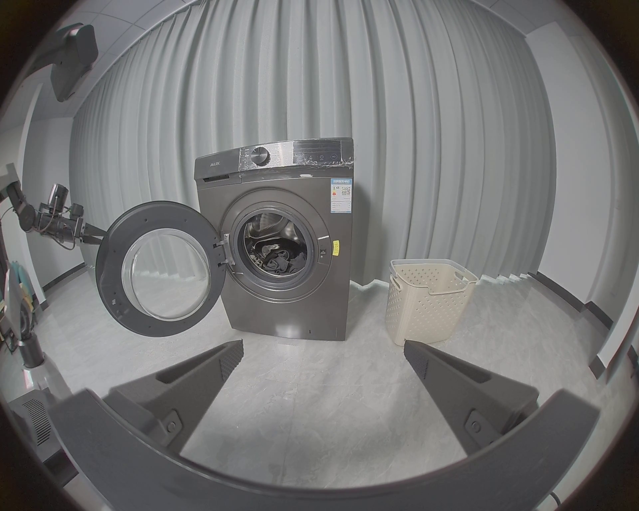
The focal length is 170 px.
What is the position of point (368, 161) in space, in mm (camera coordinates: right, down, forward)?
(291, -564, 943)

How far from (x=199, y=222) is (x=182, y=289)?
1057mm

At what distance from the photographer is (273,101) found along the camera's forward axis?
81.1cm

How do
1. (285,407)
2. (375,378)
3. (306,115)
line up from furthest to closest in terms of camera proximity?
(306,115), (375,378), (285,407)

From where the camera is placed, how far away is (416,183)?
3.233ft

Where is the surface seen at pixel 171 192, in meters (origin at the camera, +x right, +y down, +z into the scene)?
(-1.195, -0.511, 1.081)

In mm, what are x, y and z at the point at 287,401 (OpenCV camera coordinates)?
(-118, 531, 503)

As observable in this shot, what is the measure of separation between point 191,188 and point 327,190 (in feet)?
3.83

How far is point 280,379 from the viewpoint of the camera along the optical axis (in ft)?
1.94

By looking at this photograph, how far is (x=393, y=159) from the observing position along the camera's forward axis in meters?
0.94

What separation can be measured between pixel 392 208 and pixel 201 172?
105.5 centimetres

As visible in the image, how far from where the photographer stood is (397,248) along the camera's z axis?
3.750 ft

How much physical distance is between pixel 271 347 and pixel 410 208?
1154 millimetres

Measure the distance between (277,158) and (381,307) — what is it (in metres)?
0.97

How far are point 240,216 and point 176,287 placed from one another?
1187 millimetres

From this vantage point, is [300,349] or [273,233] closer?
[300,349]

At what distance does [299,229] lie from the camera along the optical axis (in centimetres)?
58.6

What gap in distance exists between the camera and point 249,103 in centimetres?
83.4

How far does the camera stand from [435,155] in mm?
872

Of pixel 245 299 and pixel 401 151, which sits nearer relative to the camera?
pixel 245 299

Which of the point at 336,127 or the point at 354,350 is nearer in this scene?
the point at 354,350

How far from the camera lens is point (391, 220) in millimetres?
1088

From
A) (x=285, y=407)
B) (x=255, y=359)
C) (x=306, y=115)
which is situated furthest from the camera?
(x=306, y=115)
